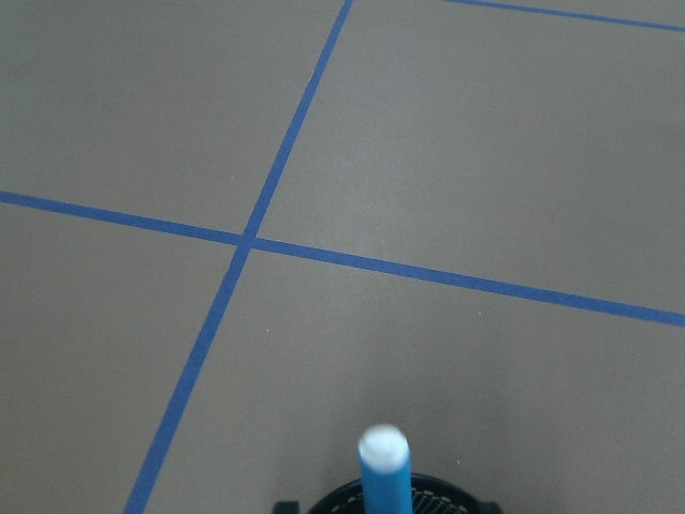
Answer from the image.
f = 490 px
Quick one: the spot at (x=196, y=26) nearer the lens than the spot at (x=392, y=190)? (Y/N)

N

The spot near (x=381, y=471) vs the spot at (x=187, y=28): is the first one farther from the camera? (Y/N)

N

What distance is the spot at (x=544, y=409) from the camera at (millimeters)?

294

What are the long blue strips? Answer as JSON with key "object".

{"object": "tape"}

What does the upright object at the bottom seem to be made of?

It seems to be made of plastic.

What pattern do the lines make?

Crossing lines, like a grid

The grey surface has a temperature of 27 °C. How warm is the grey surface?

The grey surface is at 27 °C.

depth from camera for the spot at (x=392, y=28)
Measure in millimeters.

543

